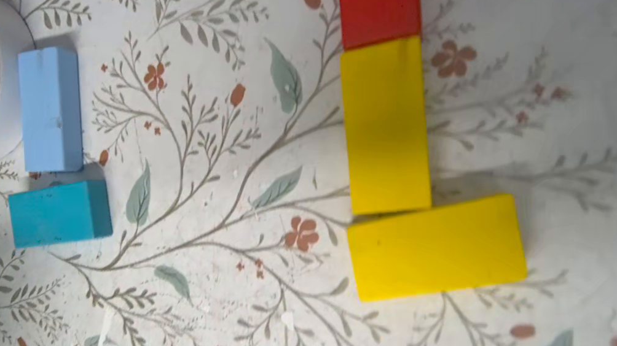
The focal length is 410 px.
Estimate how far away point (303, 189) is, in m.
0.190
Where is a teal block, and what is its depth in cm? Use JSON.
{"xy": [64, 213], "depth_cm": 22.3}
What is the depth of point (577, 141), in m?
0.150
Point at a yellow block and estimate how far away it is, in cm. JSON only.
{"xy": [453, 246], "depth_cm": 15.5}
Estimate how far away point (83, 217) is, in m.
0.219
